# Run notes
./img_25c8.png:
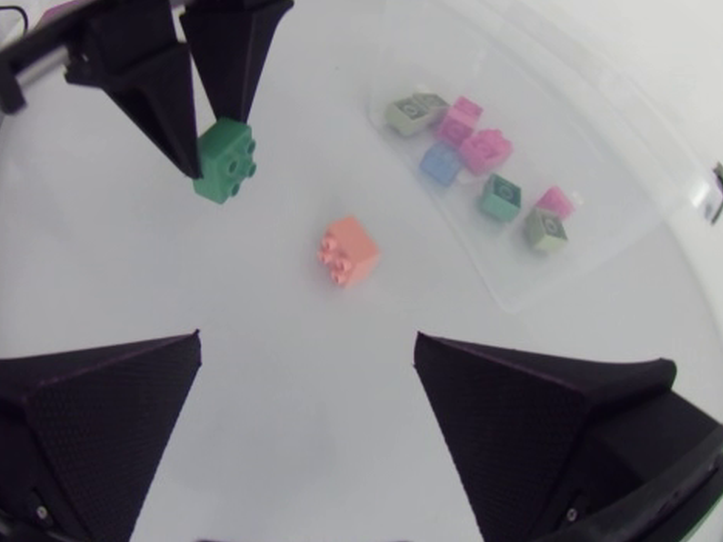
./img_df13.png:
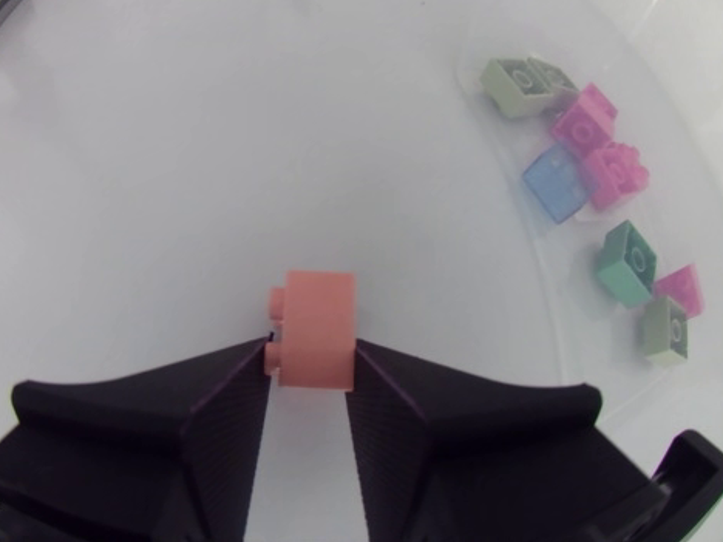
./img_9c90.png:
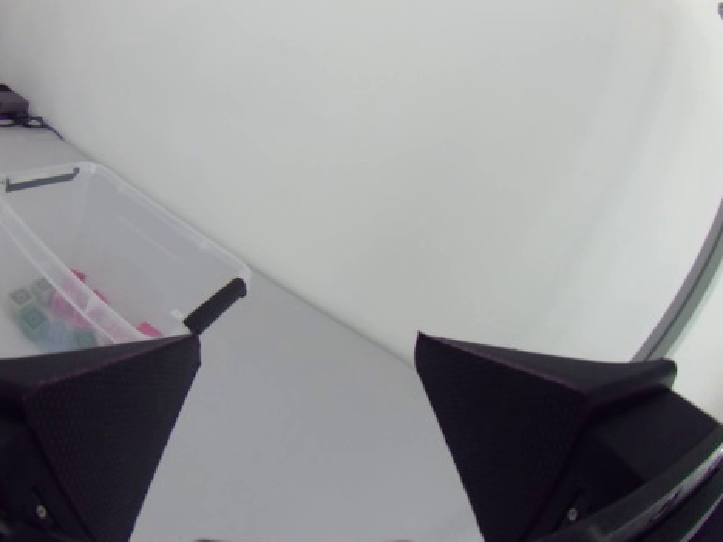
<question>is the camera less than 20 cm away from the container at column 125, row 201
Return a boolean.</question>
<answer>false</answer>
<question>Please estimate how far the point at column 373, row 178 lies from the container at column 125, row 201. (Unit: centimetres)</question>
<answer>about 44.6 cm</answer>
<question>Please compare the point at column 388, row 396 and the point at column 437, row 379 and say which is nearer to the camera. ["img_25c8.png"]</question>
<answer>the point at column 437, row 379</answer>
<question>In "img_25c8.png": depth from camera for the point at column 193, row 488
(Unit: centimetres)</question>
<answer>about 14.2 cm</answer>
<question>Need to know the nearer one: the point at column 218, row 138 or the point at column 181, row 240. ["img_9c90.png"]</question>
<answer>the point at column 181, row 240</answer>
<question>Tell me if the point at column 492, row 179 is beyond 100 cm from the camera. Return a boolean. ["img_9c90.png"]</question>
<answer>false</answer>
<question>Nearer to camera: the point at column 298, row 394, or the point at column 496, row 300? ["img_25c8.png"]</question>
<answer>the point at column 298, row 394</answer>
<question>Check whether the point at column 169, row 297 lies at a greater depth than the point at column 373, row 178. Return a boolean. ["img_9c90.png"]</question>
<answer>false</answer>
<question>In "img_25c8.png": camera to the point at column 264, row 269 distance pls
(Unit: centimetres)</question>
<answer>about 21.6 cm</answer>
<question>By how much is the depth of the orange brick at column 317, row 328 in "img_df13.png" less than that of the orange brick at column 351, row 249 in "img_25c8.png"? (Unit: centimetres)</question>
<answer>11.2 cm</answer>
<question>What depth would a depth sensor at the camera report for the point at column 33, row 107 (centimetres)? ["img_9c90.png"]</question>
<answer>about 63.2 cm</answer>
